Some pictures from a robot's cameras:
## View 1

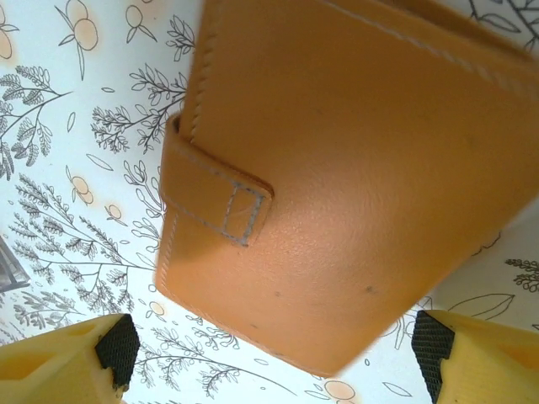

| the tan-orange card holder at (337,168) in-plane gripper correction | right 0.013 m / up 0.049 m |
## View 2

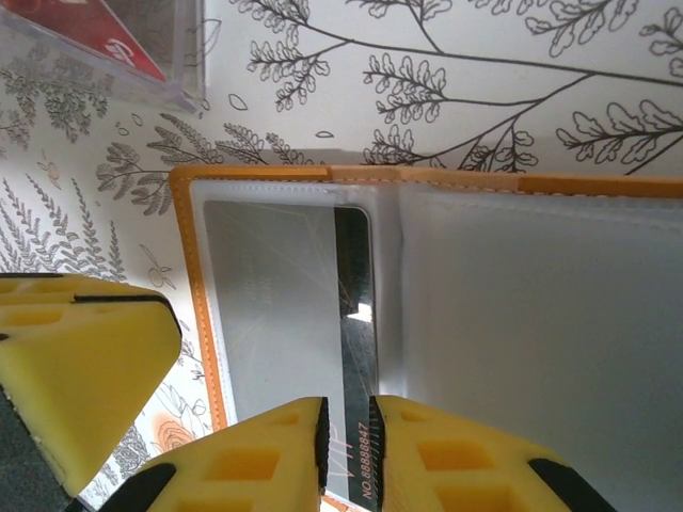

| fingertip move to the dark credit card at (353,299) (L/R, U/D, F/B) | right 0.001 m / up 0.021 m / forward 0.015 m |
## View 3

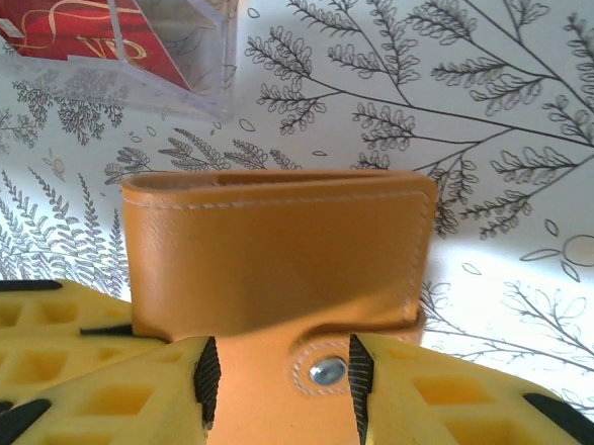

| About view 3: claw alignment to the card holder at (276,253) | left 0.002 m / up 0.021 m |
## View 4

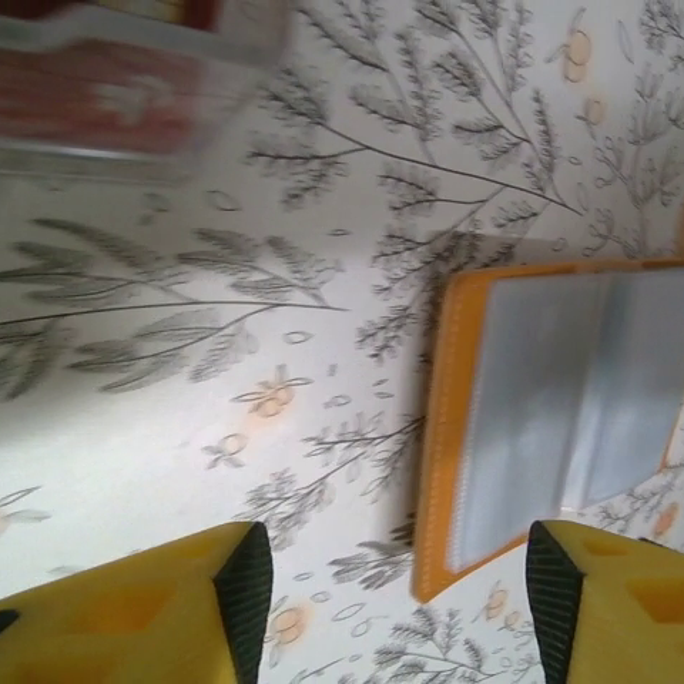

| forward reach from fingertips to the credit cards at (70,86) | 0.018 m |
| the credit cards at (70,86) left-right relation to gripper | left |
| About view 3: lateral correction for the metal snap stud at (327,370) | right 0.012 m |
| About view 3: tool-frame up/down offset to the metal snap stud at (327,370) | down 0.017 m |
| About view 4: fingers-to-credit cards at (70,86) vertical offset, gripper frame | up 0.071 m |
